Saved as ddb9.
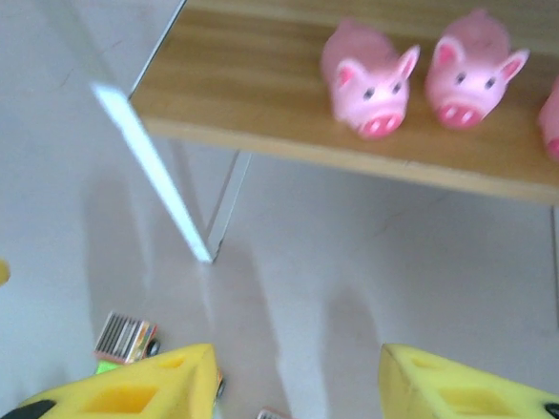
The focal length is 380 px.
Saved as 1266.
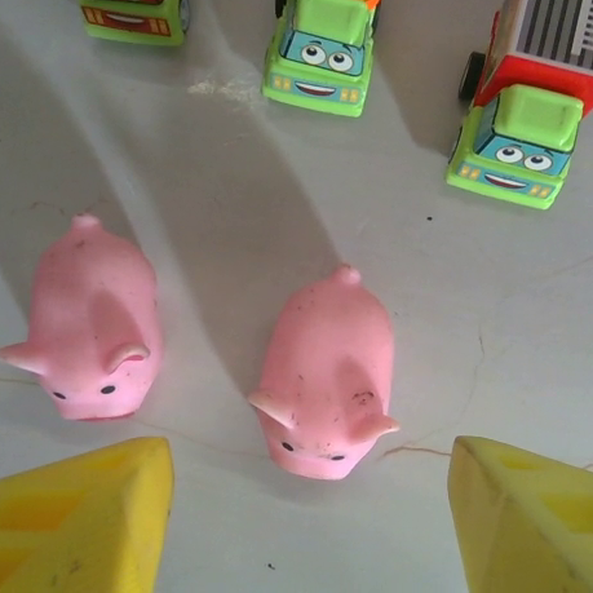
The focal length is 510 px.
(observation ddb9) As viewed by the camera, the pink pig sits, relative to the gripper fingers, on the right.
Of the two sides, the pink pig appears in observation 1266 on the left.
